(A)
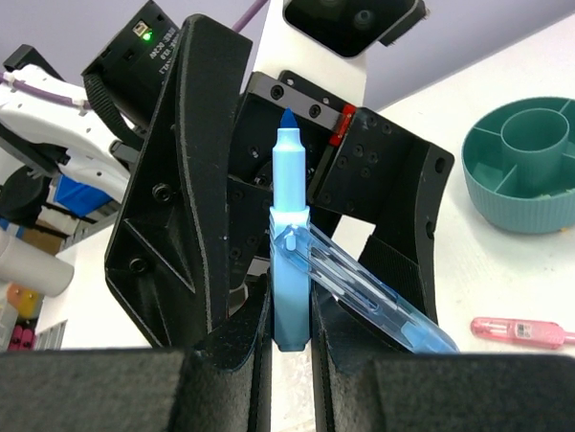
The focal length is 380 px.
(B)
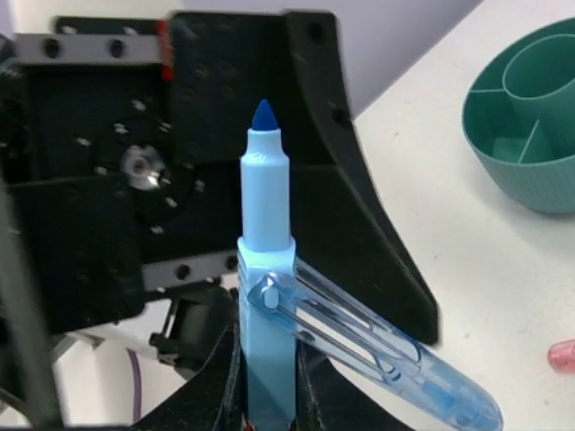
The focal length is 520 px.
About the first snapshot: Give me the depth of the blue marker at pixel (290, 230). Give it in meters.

0.113

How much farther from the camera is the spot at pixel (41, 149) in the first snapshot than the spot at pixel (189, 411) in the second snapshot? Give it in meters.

0.348

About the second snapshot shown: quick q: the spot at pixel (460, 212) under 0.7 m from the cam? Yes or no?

yes

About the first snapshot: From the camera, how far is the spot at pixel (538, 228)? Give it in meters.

0.418

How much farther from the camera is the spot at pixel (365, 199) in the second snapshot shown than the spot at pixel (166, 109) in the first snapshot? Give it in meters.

0.033

